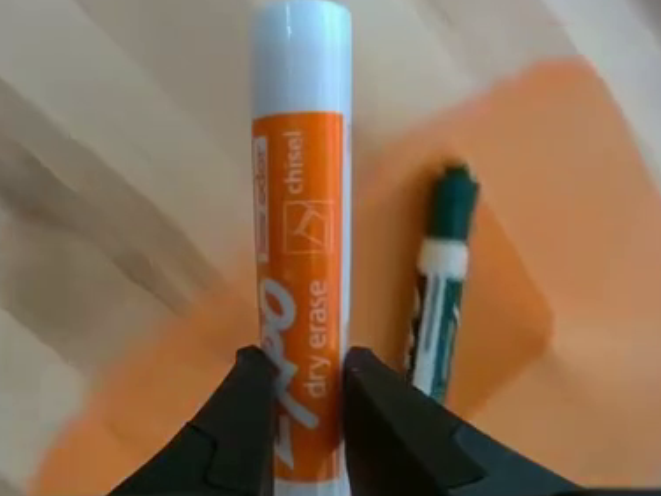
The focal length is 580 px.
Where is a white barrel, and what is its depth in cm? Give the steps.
Location: (442, 278)
Edges: (413, 317), (458, 322)
Apparent size = sqrt((458 - 413)**2 + (322 - 317)**2) = 45 px
True size ~ 1.6 cm
Depth = focal length * true size / apparent size = 580 * 1.6 / 45 = 20.6 cm
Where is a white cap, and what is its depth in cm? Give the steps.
Location: (301, 58)
Edges: (254, 58), (350, 58)
Apparent size = 350 - 254 = 96 px
True size ~ 1.6 cm
Depth = focal length * true size / apparent size = 580 * 1.6 / 96 = 9.7 cm
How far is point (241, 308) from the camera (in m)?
0.206
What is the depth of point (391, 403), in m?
0.082
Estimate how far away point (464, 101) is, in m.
0.216
